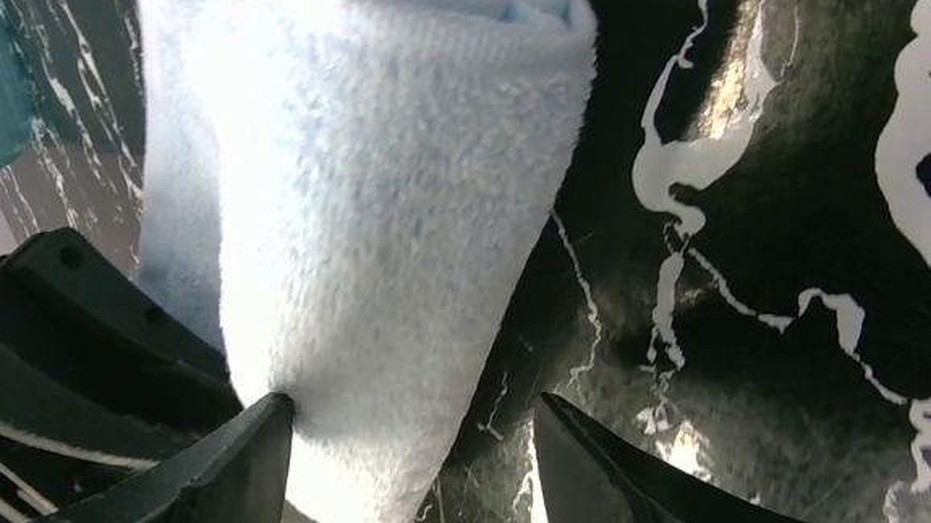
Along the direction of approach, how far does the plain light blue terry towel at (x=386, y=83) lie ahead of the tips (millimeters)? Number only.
13
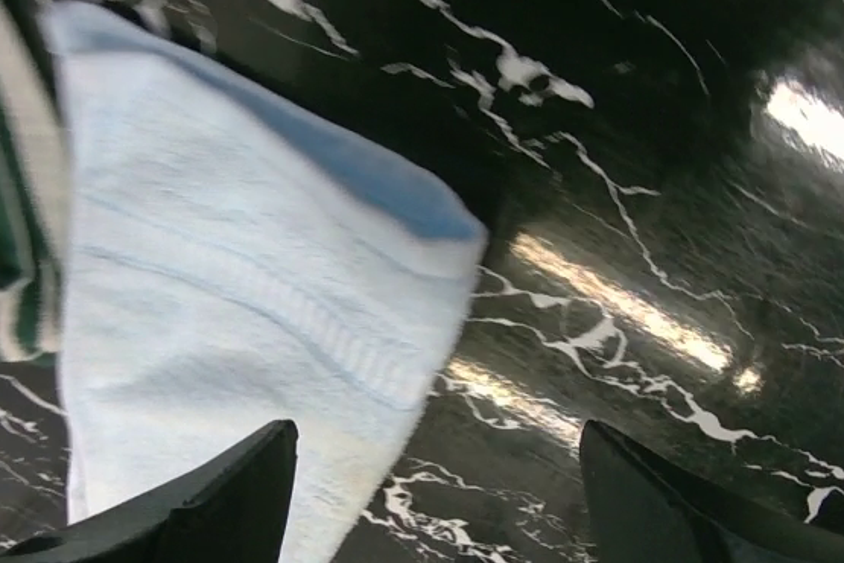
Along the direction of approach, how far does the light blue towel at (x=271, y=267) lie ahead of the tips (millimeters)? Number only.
94
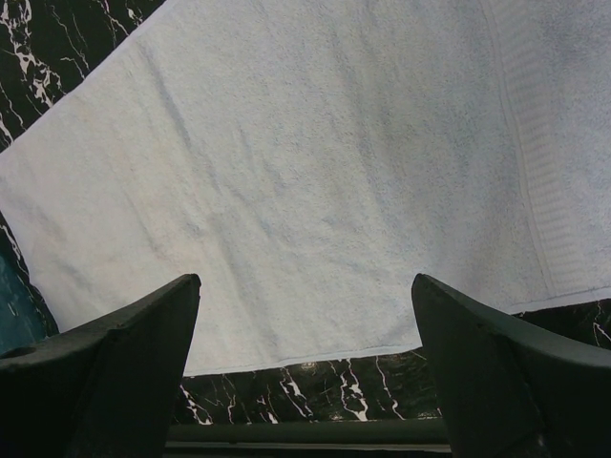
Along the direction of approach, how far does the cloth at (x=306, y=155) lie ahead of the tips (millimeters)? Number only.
154
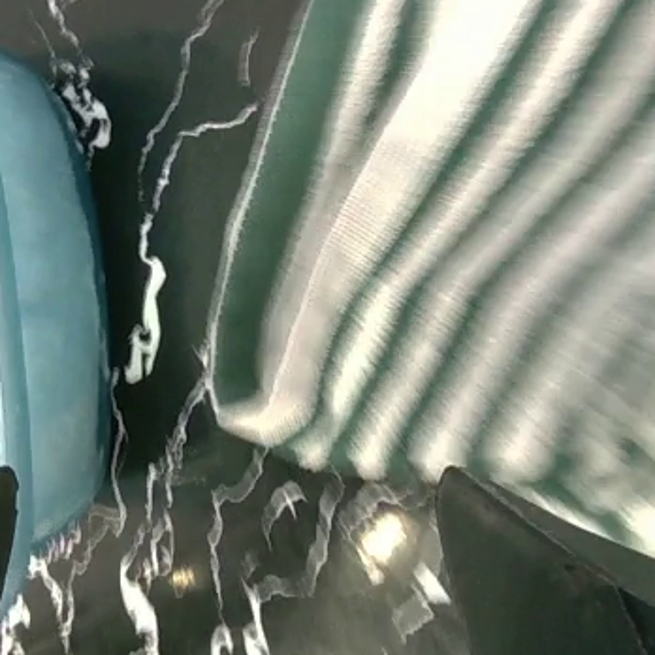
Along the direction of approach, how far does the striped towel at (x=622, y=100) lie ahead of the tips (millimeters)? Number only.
89
